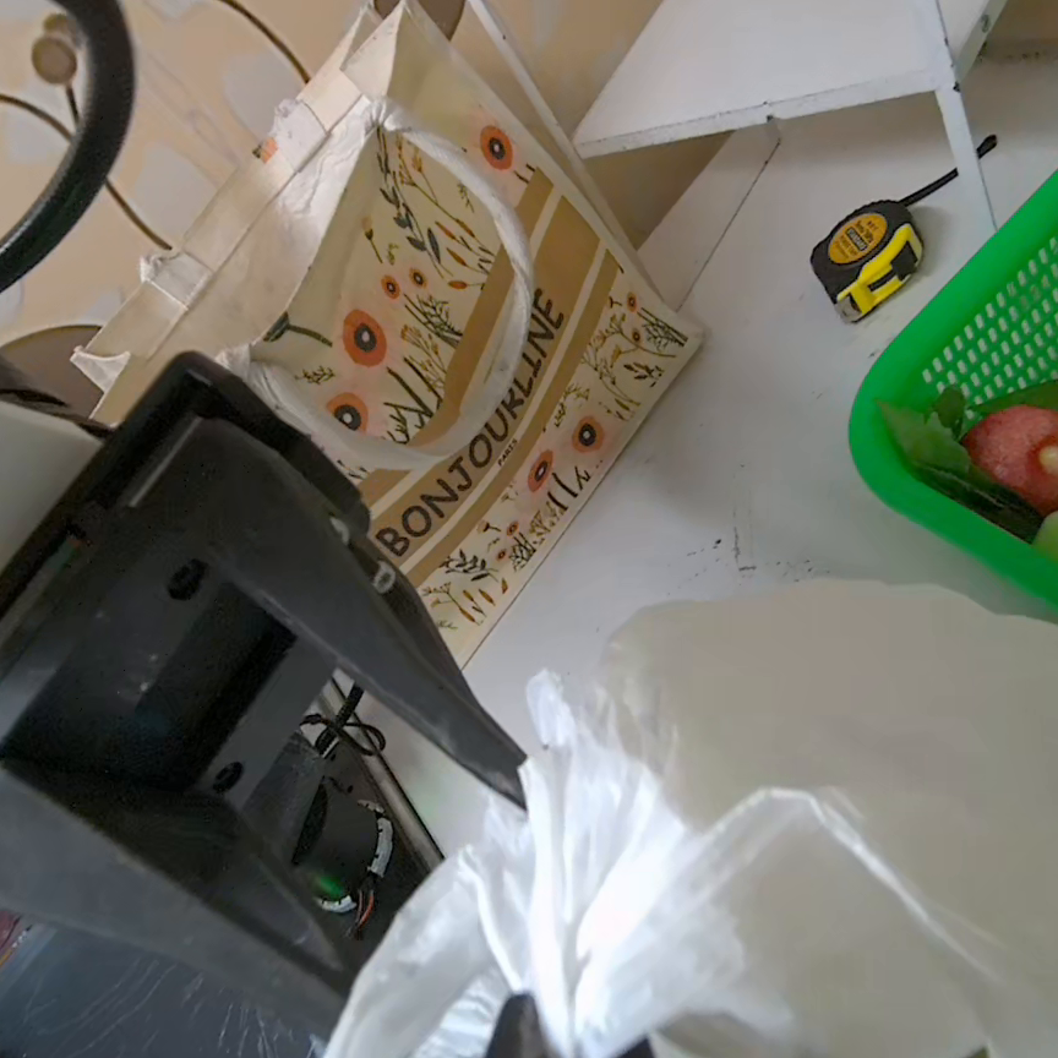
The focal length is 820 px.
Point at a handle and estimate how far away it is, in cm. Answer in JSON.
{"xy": [385, 457], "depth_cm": 49.9}
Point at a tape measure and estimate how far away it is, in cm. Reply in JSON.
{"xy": [867, 258], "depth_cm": 55.9}
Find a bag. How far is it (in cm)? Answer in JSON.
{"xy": [393, 273], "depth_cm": 49.3}
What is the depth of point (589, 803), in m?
0.109
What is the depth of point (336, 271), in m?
0.453
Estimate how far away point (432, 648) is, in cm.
17.7
